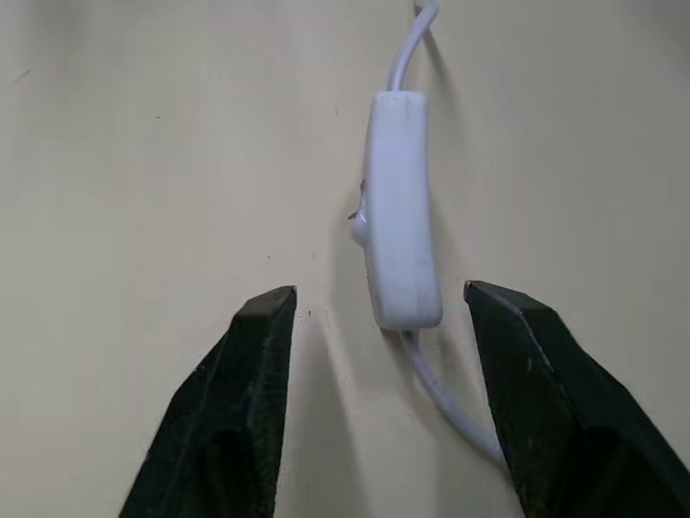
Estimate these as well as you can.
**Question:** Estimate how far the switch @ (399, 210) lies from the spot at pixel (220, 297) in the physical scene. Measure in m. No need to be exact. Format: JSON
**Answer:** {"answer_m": 0.06}

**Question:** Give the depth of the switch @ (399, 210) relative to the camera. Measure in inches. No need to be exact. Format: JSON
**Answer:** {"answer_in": 4}

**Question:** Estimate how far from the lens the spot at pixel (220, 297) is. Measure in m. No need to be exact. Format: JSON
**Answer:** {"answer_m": 0.13}

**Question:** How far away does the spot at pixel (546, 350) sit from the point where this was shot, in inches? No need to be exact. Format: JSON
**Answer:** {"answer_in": 3}

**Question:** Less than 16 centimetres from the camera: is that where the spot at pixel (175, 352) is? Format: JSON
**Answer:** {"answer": true}

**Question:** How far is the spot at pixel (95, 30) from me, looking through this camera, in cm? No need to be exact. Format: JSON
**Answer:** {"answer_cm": 19}

